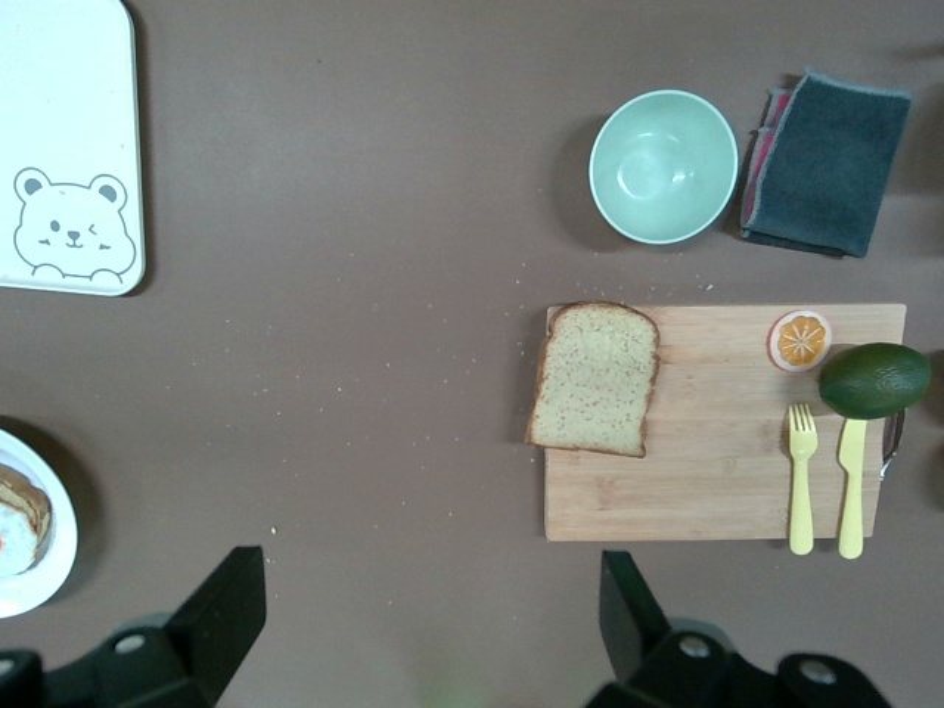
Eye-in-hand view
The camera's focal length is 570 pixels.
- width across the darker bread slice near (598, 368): 10.7 cm
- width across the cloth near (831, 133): 11.8 cm
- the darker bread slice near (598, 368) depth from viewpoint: 51.9 cm
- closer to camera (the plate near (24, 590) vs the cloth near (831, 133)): the cloth
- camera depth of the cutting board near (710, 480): 56.1 cm
